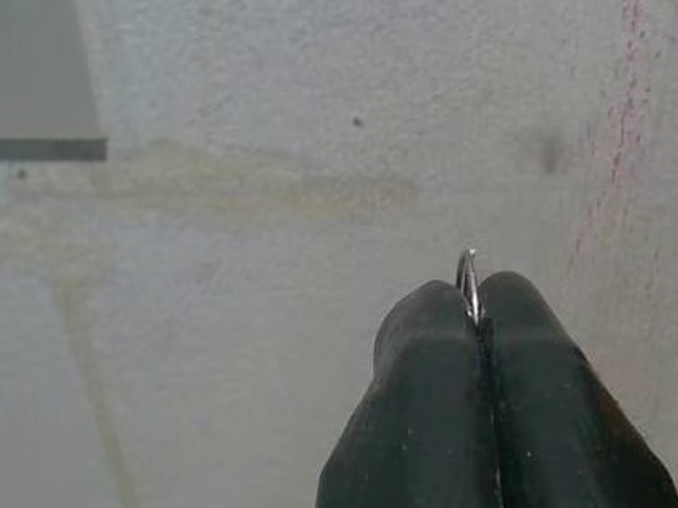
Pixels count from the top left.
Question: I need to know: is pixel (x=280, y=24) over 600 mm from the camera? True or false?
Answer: False

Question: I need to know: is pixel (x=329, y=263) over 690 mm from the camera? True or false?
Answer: False

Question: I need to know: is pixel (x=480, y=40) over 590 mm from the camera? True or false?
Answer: False

